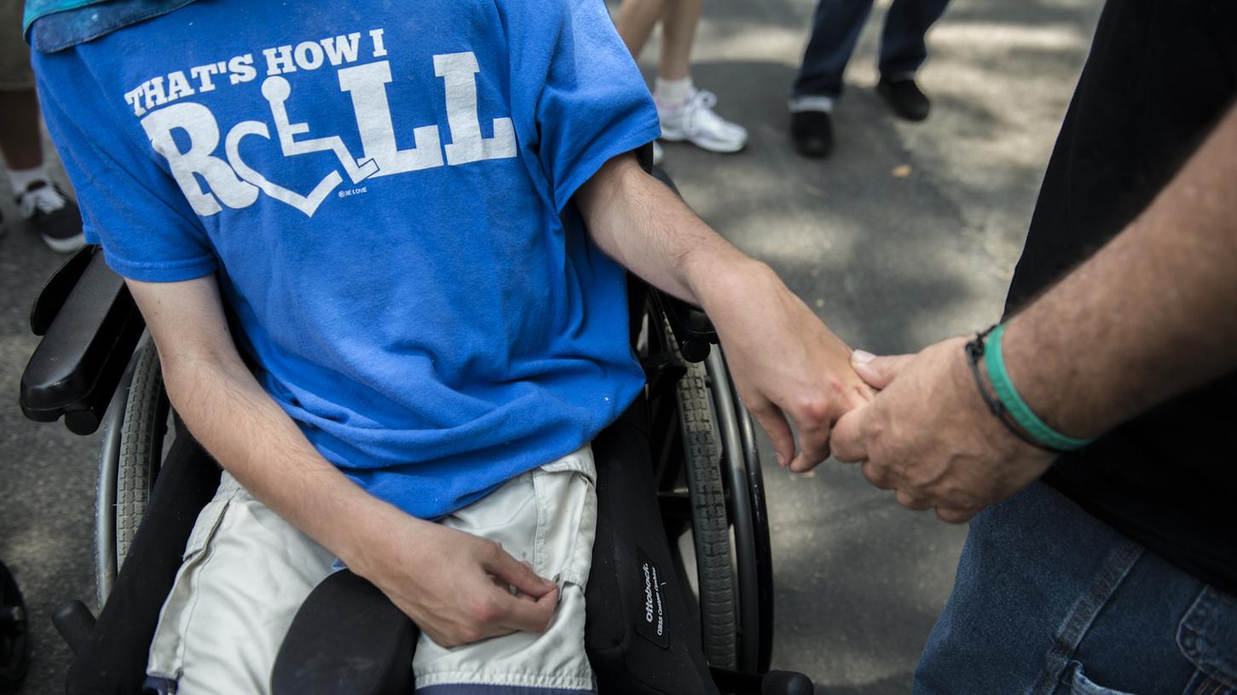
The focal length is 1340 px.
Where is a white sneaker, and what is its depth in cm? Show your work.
Position in the image: (702, 125)
Endpoints: (657, 110), (746, 140)
Span in pixels = √((746 − 657)² + (140 − 110)²) = 94 px
True span ≈ 15.1 cm
Distance = focal length × true span ÷ span in pixels = 1340 × 15.1 ÷ 94 = 215.3 cm
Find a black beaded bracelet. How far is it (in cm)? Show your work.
Position in the image: (991, 397)
Endpoints: (968, 342), (1053, 453)
Span in pixels = √((1053 − 968)² + (453 − 342)²) = 140 px
True span ≈ 8.1 cm
Distance = focal length × true span ÷ span in pixels = 1340 × 8.1 ÷ 140 = 77.5 cm
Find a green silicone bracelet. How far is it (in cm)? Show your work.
Position in the image: (1020, 404)
Endpoints: (986, 350), (1061, 450)
Span in pixels = √((1061 − 986)² + (450 − 350)²) = 125 px
True span ≈ 7.1 cm
Distance = focal length × true span ÷ span in pixels = 1340 × 7.1 ÷ 125 = 76.1 cm
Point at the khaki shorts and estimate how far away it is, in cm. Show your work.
Position in the image: (288, 565)
Endpoints: (162, 610), (589, 565)
Span in pixels = √((589 − 162)² + (610 − 565)²) = 429 px
True span ≈ 30.7 cm
Distance = focal length × true span ÷ span in pixels = 1340 × 30.7 ÷ 429 = 95.9 cm
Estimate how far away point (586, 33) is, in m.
1.032
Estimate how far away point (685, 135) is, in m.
2.170
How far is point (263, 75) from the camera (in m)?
0.969
